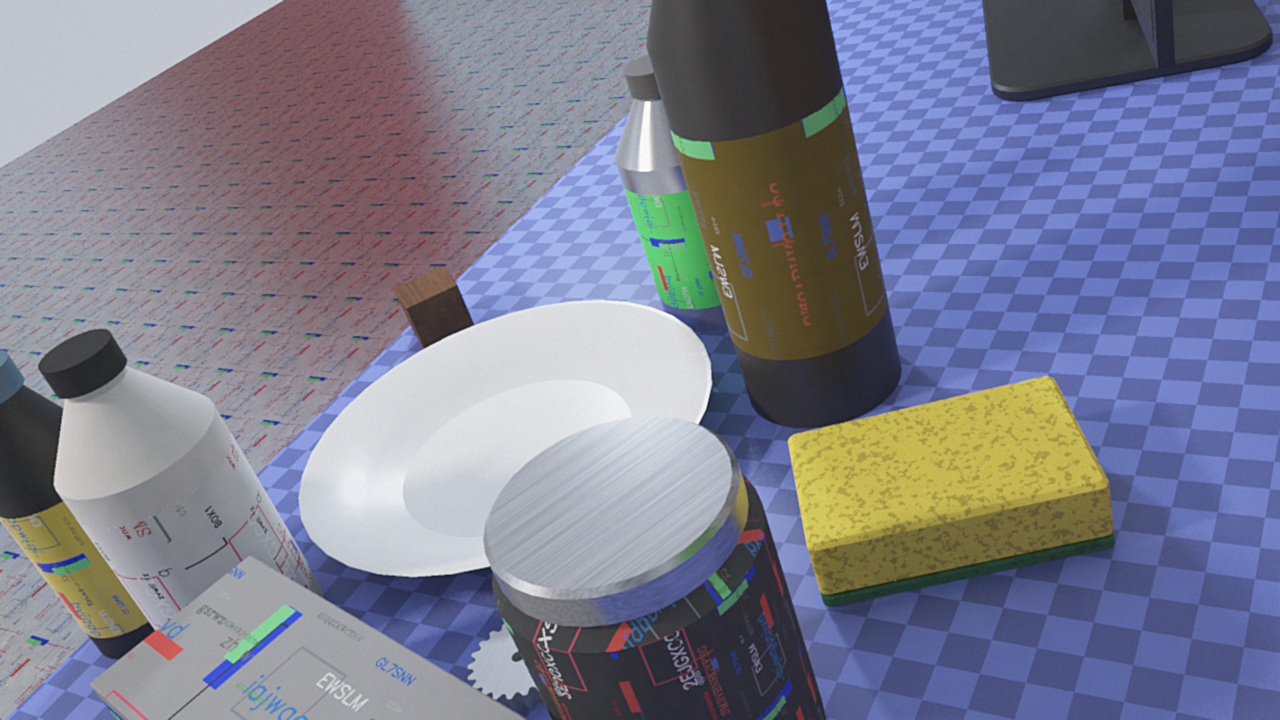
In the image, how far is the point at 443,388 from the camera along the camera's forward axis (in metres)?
0.665

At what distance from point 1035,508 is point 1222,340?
159 mm

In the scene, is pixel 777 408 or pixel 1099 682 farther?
pixel 777 408

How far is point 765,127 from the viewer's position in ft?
1.569

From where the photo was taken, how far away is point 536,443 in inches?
23.96

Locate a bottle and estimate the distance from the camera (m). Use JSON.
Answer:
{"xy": [158, 480], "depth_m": 0.476}

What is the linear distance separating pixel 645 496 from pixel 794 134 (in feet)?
0.623

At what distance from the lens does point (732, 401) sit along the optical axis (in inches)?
23.51

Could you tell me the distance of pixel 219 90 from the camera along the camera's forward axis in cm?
492.2

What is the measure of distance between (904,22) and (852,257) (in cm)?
50.7

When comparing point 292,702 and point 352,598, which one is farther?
point 352,598

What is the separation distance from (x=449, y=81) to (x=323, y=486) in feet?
12.118

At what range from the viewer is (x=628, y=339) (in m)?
0.643

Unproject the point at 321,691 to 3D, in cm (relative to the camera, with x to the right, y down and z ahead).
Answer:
(-10.7, 11.1, 40.2)

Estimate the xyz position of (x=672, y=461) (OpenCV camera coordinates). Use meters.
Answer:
(0.010, 0.031, 0.370)

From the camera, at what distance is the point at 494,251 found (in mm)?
822

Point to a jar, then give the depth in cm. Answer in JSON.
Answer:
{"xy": [647, 580], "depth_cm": 33.1}

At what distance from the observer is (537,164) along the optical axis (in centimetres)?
325.7

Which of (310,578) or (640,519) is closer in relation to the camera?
(640,519)
